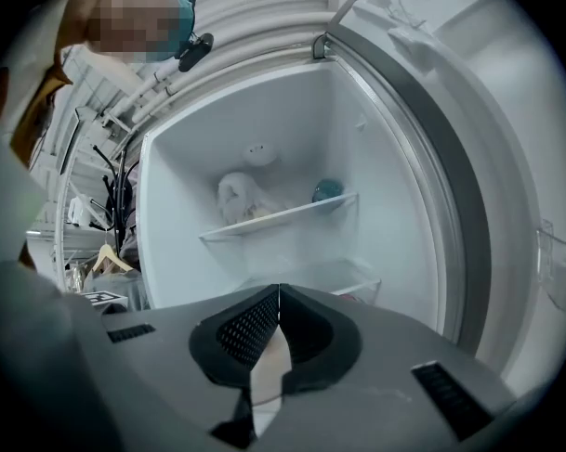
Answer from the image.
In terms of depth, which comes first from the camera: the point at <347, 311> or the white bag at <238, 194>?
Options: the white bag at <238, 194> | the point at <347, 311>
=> the point at <347, 311>
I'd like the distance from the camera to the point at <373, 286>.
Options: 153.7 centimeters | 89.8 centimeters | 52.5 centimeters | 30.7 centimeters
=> 30.7 centimeters
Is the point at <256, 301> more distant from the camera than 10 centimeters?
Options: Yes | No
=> No
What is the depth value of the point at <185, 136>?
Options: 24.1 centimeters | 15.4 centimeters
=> 24.1 centimeters
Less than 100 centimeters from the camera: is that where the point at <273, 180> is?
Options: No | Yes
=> Yes
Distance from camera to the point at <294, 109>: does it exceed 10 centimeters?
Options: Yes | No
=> Yes
